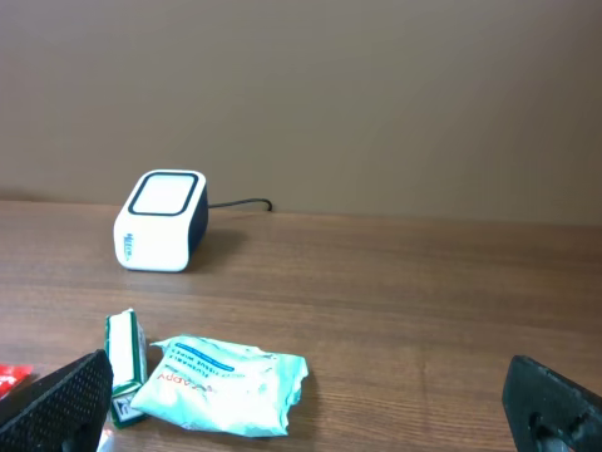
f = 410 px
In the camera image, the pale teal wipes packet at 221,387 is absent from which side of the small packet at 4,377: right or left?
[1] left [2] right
[1] left
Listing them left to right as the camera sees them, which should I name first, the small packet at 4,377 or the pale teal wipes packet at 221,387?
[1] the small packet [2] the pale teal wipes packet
[1] the small packet
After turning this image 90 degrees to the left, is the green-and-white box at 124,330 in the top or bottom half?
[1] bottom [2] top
[1] bottom
